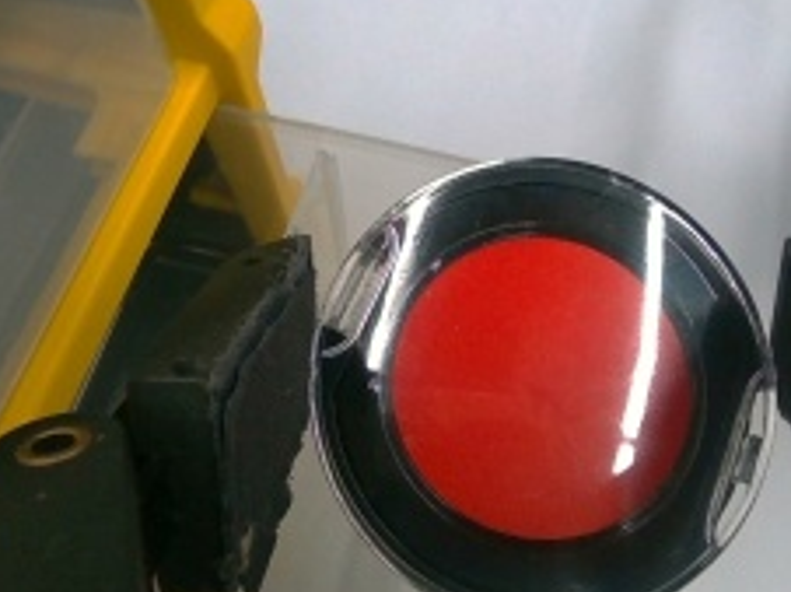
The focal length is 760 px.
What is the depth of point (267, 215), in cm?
21.6
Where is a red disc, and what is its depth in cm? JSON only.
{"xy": [544, 390], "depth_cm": 8.4}
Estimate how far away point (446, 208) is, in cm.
9.1
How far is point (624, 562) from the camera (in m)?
0.079
